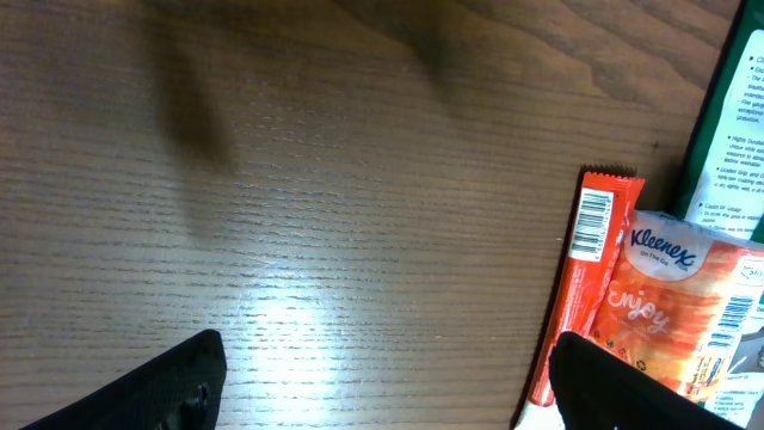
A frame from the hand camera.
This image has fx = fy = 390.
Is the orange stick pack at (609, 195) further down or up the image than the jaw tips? Up.
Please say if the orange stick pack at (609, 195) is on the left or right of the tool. Right.
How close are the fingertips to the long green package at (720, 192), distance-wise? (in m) Roughly 0.200 meters.
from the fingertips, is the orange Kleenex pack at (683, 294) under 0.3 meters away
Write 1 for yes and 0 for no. 1
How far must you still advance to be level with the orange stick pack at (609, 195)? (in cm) Roughly 9.4 centimeters.
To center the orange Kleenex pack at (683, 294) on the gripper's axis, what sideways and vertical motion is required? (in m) Right: 0.130 meters; down: 0.032 meters.
